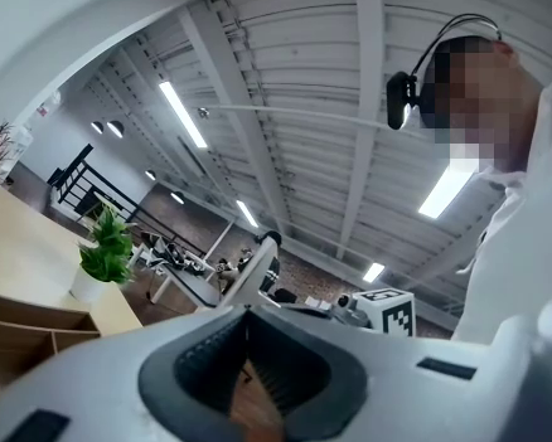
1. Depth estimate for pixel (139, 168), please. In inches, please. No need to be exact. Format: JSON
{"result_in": 175}
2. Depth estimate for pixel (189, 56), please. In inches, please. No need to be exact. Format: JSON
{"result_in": 75}
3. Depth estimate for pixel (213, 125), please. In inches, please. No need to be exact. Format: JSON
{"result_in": 124}
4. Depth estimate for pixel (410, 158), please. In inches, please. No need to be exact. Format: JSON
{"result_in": 72}
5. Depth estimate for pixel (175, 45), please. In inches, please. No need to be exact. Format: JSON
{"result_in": 71}
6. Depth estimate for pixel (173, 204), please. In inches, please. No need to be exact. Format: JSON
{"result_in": 184}
